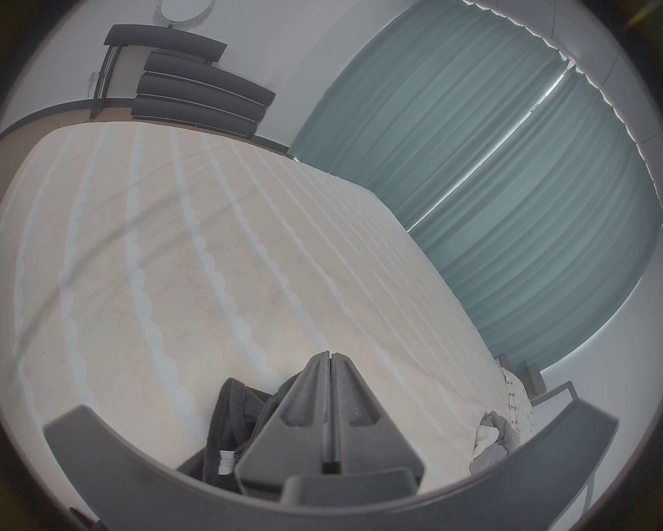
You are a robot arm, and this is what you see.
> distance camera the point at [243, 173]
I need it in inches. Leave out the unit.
12.9
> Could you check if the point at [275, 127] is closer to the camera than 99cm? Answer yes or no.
No
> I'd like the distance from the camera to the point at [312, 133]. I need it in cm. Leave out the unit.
169.4
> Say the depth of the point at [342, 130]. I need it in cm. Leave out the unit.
148.5
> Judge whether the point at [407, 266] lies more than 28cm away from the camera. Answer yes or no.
Yes
